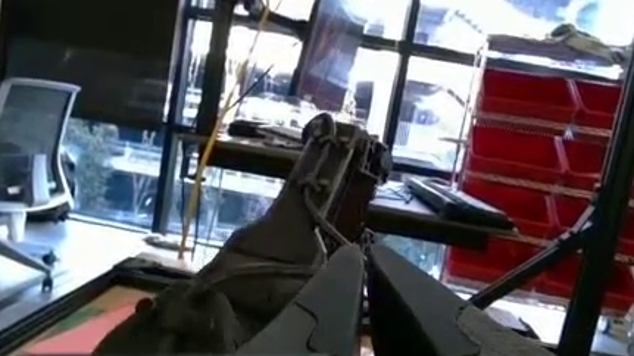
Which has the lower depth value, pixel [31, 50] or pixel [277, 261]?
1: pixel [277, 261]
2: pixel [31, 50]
1: pixel [277, 261]
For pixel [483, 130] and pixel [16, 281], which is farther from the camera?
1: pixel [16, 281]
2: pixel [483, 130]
2: pixel [483, 130]
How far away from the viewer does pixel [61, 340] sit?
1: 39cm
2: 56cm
2: 56cm
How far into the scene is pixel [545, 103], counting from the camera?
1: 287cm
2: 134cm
1: 287cm
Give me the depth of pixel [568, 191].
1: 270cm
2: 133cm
1: 270cm
